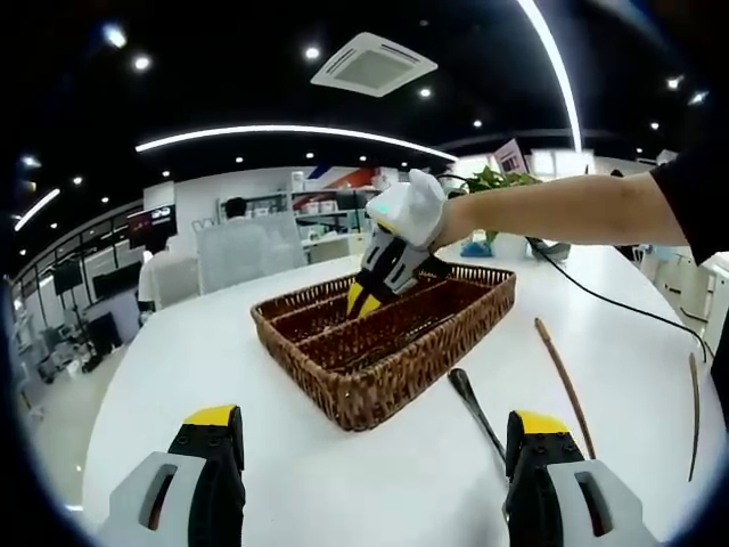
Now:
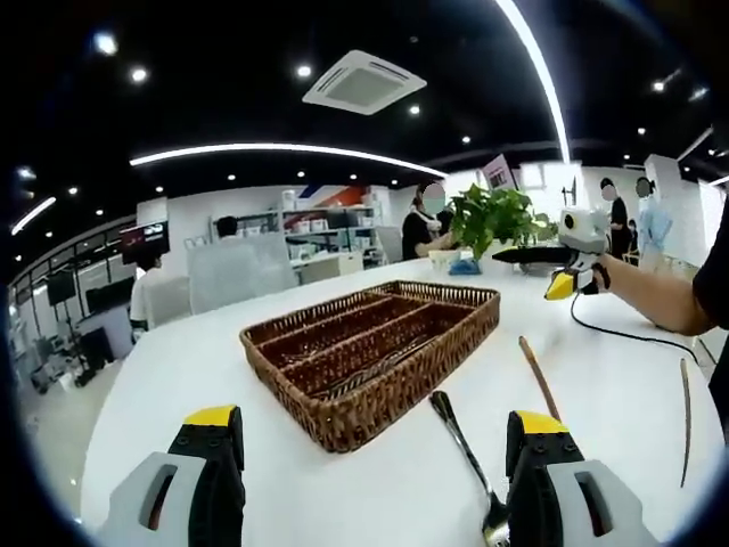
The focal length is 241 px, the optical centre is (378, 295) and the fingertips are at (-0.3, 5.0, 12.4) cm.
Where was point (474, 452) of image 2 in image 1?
[495, 430]
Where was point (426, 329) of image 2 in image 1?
[444, 306]
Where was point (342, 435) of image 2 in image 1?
[360, 413]
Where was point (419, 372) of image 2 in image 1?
[439, 347]
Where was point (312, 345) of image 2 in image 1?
[326, 321]
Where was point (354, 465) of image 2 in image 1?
[372, 443]
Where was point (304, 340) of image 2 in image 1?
[318, 315]
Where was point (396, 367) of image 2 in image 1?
[417, 341]
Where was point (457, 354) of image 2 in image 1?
[474, 332]
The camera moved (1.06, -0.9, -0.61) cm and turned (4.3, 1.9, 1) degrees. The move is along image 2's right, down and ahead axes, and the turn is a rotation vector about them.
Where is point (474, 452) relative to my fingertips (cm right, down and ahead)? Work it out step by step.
In image 1: (495, 430)
Lens distortion: too large to triangulate
Depth: about 14.1 cm
Right of the camera: about 7.2 cm
Down from the camera: about 11.6 cm
From the fingertips = (right, down, depth) - fingertips = (7.2, 11.6, 14.1) - (-0.3, 5.0, 12.4) = (7.5, 6.6, 1.7) cm
Between the fingers? no
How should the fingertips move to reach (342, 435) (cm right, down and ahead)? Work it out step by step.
In image 1: (360, 413)
Lens distortion: too large to triangulate
Depth: about 15.6 cm
Right of the camera: about -2.7 cm
Down from the camera: about 10.4 cm
From the fingertips = (right, down, depth) - fingertips = (-2.7, 10.4, 15.6) - (-0.3, 5.0, 12.4) = (-2.4, 5.4, 3.2) cm
Between the fingers? no
